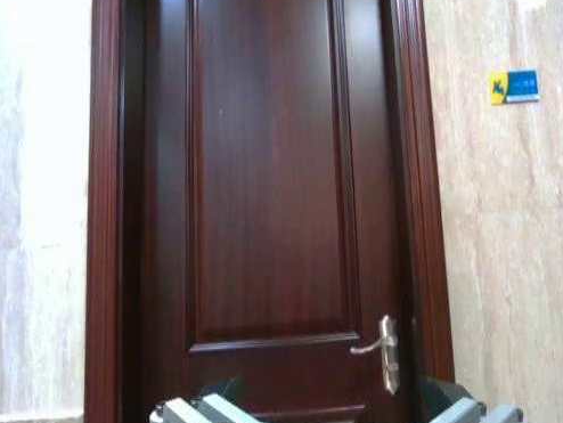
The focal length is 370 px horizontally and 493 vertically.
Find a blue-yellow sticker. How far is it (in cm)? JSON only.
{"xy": [510, 87], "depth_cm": 92.3}
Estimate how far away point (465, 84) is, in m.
0.922
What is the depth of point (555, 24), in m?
0.943
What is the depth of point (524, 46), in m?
0.936
